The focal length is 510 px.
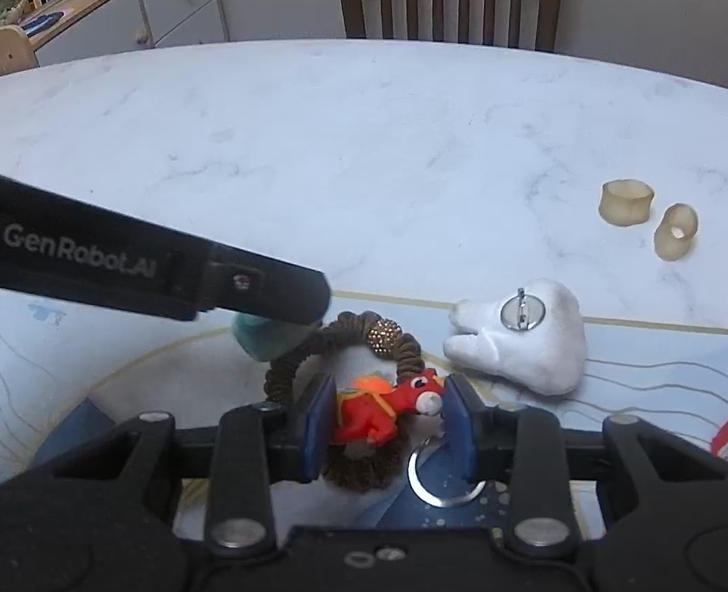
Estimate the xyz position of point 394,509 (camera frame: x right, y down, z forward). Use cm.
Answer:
(1.0, 7.9, 18.0)

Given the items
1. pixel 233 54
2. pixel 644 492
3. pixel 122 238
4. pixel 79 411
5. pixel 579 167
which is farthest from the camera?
pixel 233 54

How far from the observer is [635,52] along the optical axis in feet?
3.139

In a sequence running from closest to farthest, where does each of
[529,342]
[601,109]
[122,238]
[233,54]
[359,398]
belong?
[122,238]
[359,398]
[529,342]
[601,109]
[233,54]

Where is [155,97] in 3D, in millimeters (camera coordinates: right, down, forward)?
(-194, -178, 421)

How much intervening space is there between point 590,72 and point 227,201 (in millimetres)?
319

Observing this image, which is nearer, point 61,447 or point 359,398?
point 359,398

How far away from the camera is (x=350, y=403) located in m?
0.145

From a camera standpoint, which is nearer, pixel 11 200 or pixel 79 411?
pixel 11 200

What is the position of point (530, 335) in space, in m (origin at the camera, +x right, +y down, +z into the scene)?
(0.065, 0.016, 0.194)

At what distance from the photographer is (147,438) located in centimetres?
8.3

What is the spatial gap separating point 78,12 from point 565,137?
76.8cm

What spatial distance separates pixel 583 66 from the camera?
1.275 ft

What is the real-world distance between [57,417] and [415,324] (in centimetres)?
18.2

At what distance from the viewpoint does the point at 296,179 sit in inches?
12.39

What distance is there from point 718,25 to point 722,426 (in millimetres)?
1130

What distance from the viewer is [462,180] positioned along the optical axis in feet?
0.980

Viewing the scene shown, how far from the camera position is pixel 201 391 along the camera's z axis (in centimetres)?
22.1

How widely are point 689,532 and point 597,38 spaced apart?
118.6 cm

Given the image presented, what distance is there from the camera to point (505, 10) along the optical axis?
0.915 meters

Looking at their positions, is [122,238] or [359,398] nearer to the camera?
[122,238]

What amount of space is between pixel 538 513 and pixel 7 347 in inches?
11.64

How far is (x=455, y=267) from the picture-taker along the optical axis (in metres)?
0.255
